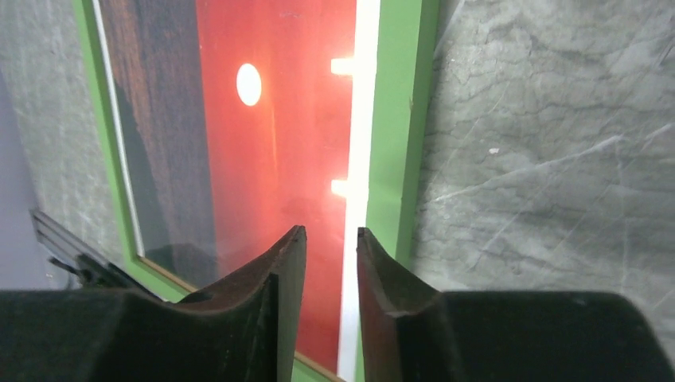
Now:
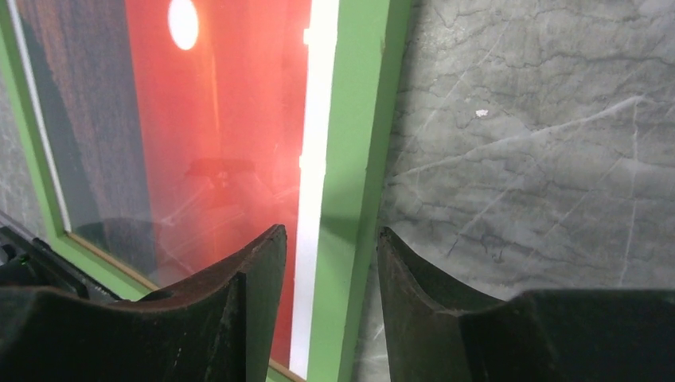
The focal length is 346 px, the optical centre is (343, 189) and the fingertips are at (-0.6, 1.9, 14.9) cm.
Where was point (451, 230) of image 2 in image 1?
[475, 247]
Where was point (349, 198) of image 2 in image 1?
[388, 222]
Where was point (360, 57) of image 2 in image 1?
[393, 111]
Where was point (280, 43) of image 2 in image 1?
[328, 100]
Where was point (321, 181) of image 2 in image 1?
[365, 208]
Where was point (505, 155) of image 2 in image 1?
[516, 184]
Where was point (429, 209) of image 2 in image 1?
[455, 230]
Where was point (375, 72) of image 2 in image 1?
[406, 122]
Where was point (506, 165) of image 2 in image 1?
[517, 192]
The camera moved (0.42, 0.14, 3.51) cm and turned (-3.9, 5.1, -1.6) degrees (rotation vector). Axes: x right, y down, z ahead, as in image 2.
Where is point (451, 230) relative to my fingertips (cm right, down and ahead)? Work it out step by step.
Same point in image 1: (475, 247)
Lens distortion: small
With the camera's turn undone = (475, 247) rotated by (3.9, -5.1, 1.6) degrees = (438, 225)
Parallax in x = 438 - 451 = -13 px
Pixels from centre = 438 - 343 = 95 px
Depth = (focal length * move right - pixels from centre * move ahead) / parallax = (346 * 0.42 - 95 * 3.51) / (-13) = (145.32 - 333.45) / (-13) = -188.13 / (-13) = 14.5 cm
Right of the camera = (x - centre x) * depth / focal length = (451 - 343) * 14.5 / 346 = 4.5 cm
Down from the camera = (y - centre y) * depth / focal length = (230 - 189) * 14.5 / 346 = 1.7 cm
From the fingertips = (right, down, depth) - fingertips = (4.5, 1.7, 14.5) - (-0.6, 1.9, 14.9) = (5.1, -0.2, -0.4) cm
Between the fingers? no
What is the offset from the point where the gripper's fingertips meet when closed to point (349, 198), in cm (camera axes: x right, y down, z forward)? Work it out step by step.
Same point in image 1: (388, 222)
Lens distortion: small
With the camera's turn undone = (388, 222) rotated by (3.9, -5.1, 1.6) degrees = (356, 199)
Parallax in x = 356 - 349 = 7 px, too small to triangulate
Depth by eye ~ 15.4 cm
Right of the camera = (x - centre x) * depth / focal length = (349 - 343) * 15.4 / 346 = 0.3 cm
Down from the camera = (y - centre y) * depth / focal length = (198 - 189) * 15.4 / 346 = 0.4 cm
From the fingertips = (right, down, depth) - fingertips = (0.3, 0.4, 15.4) - (-0.6, 1.9, 14.9) = (0.9, -1.5, 0.5) cm
Between the fingers? maybe
